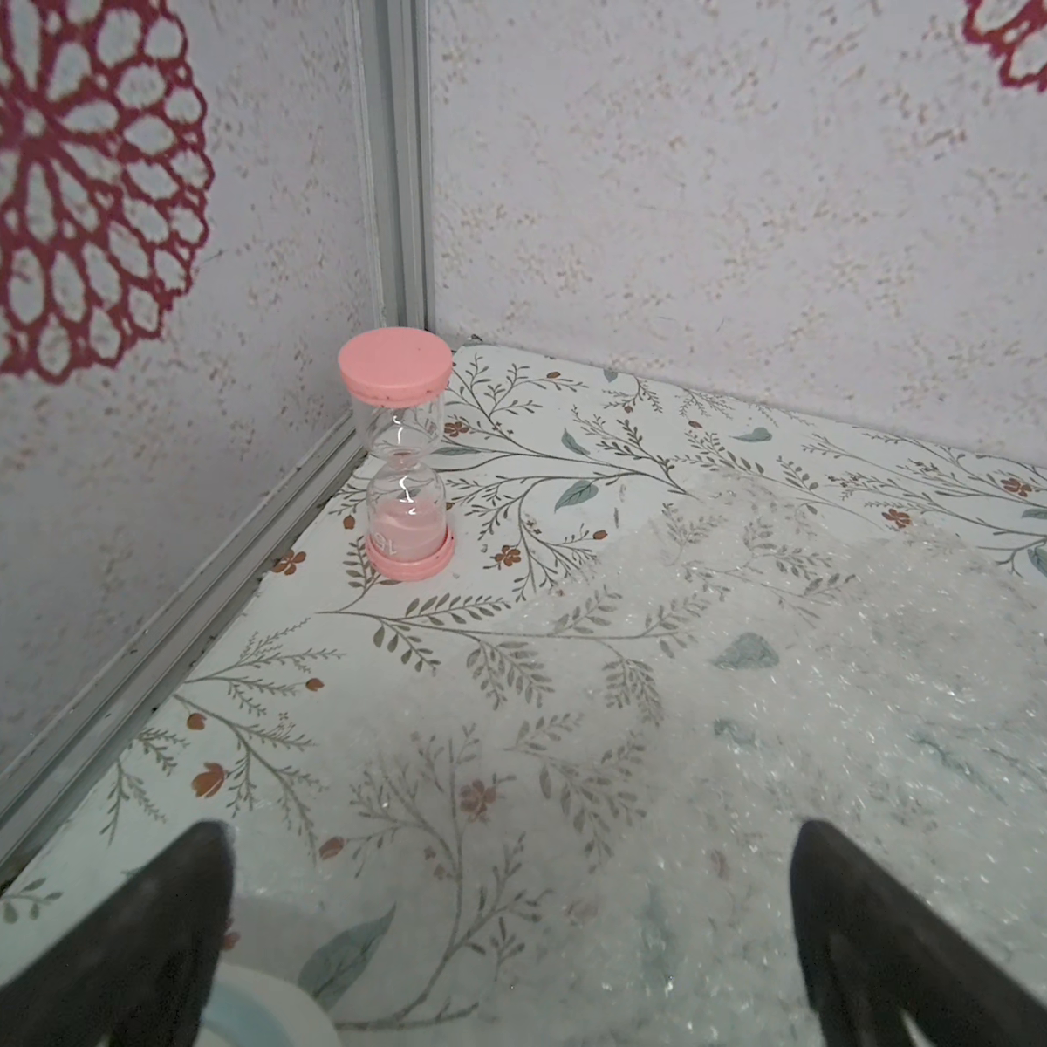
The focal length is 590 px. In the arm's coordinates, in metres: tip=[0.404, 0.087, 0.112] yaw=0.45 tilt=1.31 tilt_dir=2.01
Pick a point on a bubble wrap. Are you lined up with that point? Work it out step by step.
Bubble wrap: at (902, 769)
Where the gripper would land if lowered straight down: (509, 1004)
Offset right in the picture ≈ 0.145 m
Offset up in the picture ≈ 0.065 m
Picture right, in the arm's axes = (cos(yaw), sin(yaw)) = (cos(0.45), sin(0.45)) = (0.900, 0.435)
Picture up, in the arm's axes = (-sin(yaw), cos(yaw)) = (-0.435, 0.900)
Move = offset right × picture right + offset up × picture up = 0.145 × (0.900, 0.435) + 0.065 × (-0.435, 0.900) = (0.102, 0.122) m
Target = tip + move = (0.404, 0.087) + (0.102, 0.122) = (0.506, 0.209) m
Distance to move = √(0.102² + 0.122²) = 0.159 m
Lined up (within 0.02 m)? 0.159 ≥ 0.02, so no
